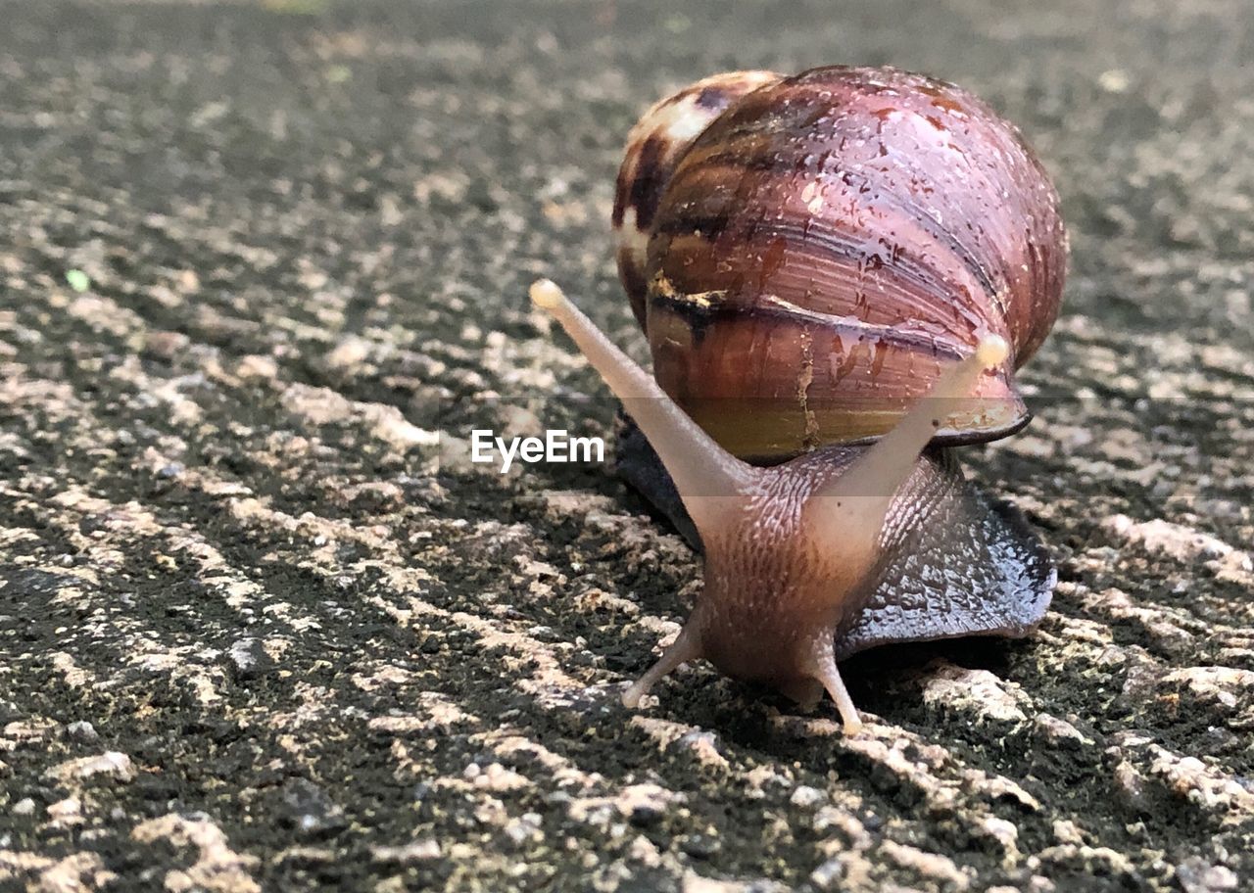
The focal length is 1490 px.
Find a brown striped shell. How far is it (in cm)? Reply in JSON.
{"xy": [833, 251], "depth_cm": 13.2}
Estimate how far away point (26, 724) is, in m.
0.12
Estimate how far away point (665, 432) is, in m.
0.13
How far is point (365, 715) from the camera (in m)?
0.12
